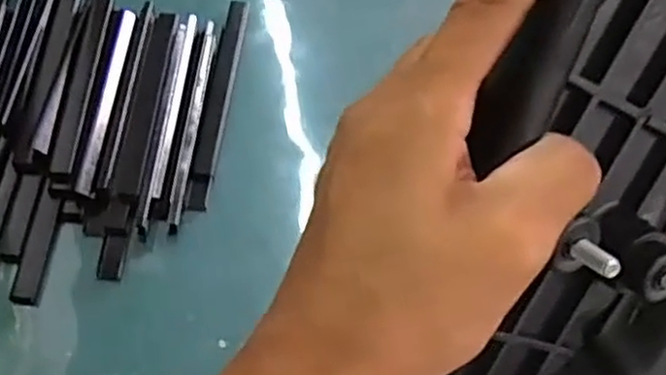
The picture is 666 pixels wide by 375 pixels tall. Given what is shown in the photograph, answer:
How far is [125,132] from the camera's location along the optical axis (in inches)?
13.52

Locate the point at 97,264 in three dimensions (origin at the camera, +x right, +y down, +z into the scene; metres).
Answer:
(-0.106, 0.035, 0.320)

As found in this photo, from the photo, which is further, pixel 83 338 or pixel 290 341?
pixel 83 338

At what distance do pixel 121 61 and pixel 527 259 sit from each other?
0.25 m

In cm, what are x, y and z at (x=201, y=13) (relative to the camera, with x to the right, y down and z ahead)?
(-7.1, -9.5, 38.9)

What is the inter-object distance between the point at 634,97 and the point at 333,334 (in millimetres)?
129

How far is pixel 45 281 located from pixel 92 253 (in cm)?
2.4

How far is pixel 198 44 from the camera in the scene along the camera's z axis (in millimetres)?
374

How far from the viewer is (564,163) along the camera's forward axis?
0.19 m

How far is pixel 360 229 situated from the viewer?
18.4 cm

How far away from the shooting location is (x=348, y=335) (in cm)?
18.1

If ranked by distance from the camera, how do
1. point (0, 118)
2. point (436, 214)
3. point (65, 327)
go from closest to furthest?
point (436, 214) < point (65, 327) < point (0, 118)

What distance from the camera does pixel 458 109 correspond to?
0.625 feet

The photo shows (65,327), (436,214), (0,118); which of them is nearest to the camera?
(436,214)

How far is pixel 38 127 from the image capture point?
1.115 ft

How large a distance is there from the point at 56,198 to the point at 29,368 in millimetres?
78

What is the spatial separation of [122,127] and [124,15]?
0.07 m

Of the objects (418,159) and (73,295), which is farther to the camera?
(73,295)

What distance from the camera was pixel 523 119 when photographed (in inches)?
7.68

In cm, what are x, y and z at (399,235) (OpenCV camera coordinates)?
(1.6, 1.2, 17.9)

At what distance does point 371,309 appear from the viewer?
0.588ft

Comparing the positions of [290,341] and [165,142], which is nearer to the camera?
[290,341]

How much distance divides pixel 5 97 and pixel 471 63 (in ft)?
0.83
